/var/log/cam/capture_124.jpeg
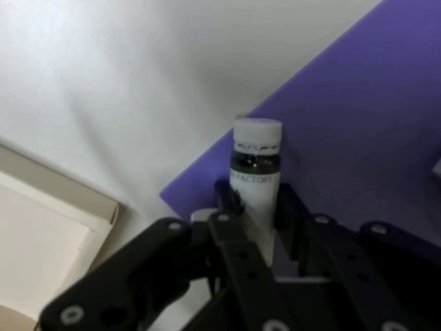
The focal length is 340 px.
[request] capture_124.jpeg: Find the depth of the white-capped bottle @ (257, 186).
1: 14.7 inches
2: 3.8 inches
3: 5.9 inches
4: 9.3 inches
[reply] 3
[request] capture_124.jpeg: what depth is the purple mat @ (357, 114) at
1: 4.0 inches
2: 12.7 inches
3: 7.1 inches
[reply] 3
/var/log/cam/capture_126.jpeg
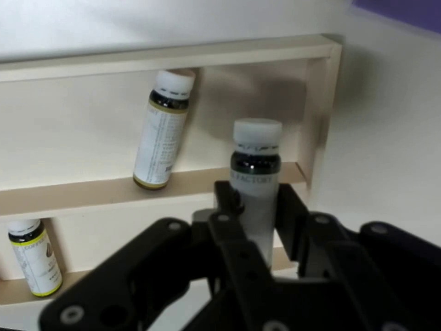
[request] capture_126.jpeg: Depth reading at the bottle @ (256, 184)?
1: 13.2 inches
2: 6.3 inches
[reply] 2
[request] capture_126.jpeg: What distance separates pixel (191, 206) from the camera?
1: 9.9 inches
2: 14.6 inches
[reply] 1
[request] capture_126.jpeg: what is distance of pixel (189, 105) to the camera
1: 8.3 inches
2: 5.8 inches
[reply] 1
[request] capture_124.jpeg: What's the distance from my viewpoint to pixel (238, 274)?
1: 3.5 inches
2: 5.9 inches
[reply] 1
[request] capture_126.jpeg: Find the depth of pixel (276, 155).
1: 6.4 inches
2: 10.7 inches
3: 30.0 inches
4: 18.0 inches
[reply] 1
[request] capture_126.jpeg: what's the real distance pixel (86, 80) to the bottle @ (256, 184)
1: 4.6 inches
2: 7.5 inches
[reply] 1
